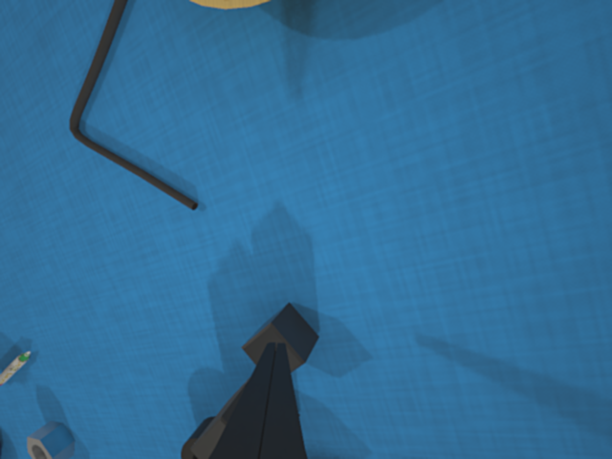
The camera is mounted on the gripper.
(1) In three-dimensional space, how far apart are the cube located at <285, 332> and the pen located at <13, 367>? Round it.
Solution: 34 cm
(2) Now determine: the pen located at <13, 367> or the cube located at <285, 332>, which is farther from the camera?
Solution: The pen
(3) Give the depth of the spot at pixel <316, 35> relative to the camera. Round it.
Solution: 13 cm
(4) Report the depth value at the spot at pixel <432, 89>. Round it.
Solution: 12 cm
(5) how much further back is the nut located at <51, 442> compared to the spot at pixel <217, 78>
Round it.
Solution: 12 cm
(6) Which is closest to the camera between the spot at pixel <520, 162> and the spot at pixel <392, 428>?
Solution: The spot at pixel <520, 162>
